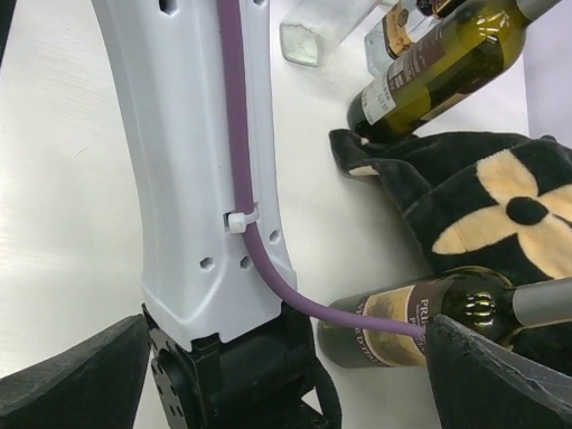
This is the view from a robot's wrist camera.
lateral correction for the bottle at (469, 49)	Right: 164mm
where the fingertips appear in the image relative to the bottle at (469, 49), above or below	Below
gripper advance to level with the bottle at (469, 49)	351mm
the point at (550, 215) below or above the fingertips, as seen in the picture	Above
